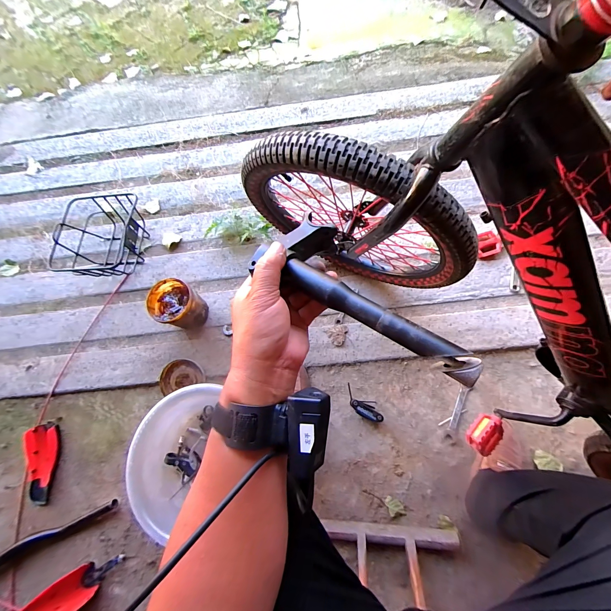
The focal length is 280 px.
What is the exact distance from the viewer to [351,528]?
684 mm

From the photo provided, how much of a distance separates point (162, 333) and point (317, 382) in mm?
527

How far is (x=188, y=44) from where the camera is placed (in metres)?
1.241

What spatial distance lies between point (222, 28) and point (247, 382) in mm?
1668

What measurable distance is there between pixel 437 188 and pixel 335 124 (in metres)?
0.829

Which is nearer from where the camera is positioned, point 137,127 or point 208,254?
point 208,254

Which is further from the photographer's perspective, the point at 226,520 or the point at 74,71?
the point at 74,71

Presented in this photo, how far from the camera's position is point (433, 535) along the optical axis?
2.152ft

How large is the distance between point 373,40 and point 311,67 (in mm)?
340

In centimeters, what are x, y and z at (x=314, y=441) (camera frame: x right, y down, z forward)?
(0.8, 11.6, 24.1)

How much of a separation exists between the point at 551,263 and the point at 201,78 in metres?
1.408

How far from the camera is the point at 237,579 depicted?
21.9 centimetres

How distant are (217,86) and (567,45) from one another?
130.3 cm

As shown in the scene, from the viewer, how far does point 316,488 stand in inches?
29.56

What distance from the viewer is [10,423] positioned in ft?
3.471

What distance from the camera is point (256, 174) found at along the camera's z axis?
518 mm

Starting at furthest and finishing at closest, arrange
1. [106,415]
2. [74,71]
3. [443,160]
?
1. [74,71]
2. [106,415]
3. [443,160]

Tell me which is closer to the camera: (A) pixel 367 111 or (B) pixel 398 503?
(B) pixel 398 503

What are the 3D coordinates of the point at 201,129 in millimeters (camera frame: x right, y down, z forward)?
(-384, -649, 1034)

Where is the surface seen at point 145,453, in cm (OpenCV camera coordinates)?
(-42.7, 39.5, 75.0)

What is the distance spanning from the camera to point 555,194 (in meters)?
0.253

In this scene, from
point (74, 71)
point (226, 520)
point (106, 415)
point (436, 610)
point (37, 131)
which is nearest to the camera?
point (226, 520)

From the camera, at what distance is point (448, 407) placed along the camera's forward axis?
2.477 ft
